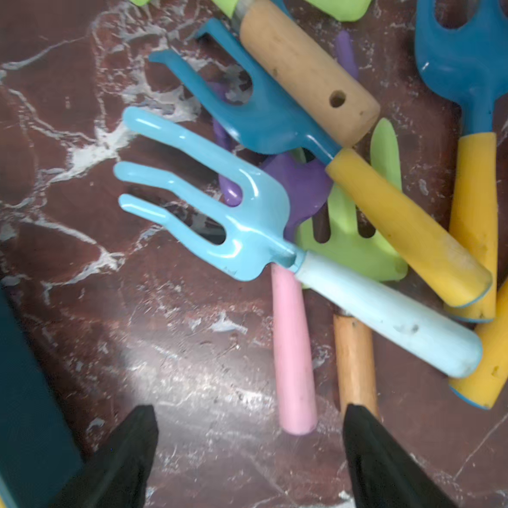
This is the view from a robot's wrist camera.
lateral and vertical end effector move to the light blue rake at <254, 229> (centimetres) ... right: 0.2 / up: 2.5
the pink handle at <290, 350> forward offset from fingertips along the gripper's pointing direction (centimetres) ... 7.3
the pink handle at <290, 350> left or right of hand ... right
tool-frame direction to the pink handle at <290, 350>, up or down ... down
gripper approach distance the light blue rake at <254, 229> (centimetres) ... 9.3
